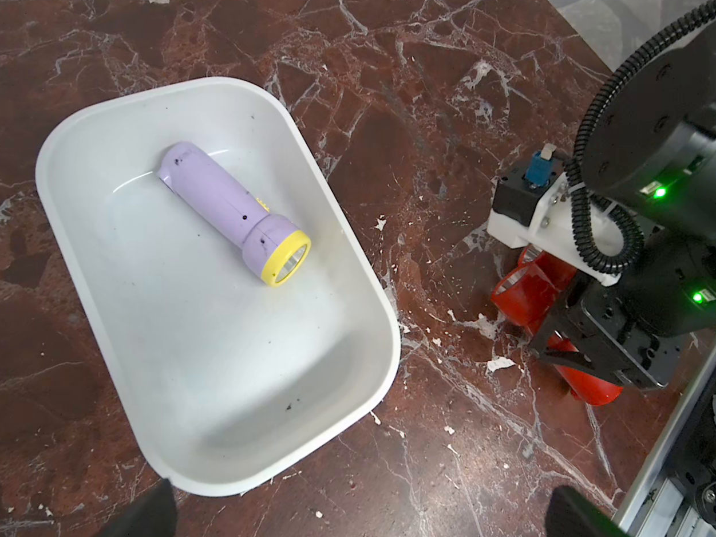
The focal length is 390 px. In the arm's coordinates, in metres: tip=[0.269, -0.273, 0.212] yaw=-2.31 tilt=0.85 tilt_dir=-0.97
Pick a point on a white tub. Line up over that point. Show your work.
White tub: at (245, 367)
Going straight down, the gripper lands at: (290, 462)
Offset right in the image ≈ -0.037 m
Offset up in the image ≈ 0.063 m
Image right, in the arm's axes = (cos(yaw), sin(yaw)) = (cos(-2.31), sin(-2.31)) = (-0.674, -0.739)
Image up, in the arm's axes = (-sin(yaw), cos(yaw)) = (0.739, -0.674)
Move = offset right × image right + offset up × image up = -0.037 × (-0.674, -0.739) + 0.063 × (0.739, -0.674) = (0.071, -0.015) m
Goal = tip + move = (0.269, -0.273) + (0.071, -0.015) = (0.340, -0.288) m
Length of the move = √(0.071² + (-0.015)²) = 0.073 m
Already lined up (within 0.02 m)? 0.073 ≥ 0.02, so no
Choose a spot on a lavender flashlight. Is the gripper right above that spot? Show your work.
Lavender flashlight: at (268, 238)
Going straight down, the gripper lands at: (290, 462)
Offset right in the image ≈ -0.028 m
Offset up in the image ≈ 0.140 m
Image right, in the arm's axes = (cos(yaw), sin(yaw)) = (cos(-2.31), sin(-2.31)) = (-0.674, -0.739)
Image up, in the arm's axes = (-sin(yaw), cos(yaw)) = (0.739, -0.674)
Move = offset right × image right + offset up × image up = -0.028 × (-0.674, -0.739) + 0.140 × (0.739, -0.674) = (0.122, -0.074) m
Goal = tip + move = (0.269, -0.273) + (0.122, -0.074) = (0.391, -0.347) m
Length of the move = √(0.122² + (-0.074)²) = 0.143 m
Lined up (within 0.02 m)? 0.143 ≥ 0.02, so no
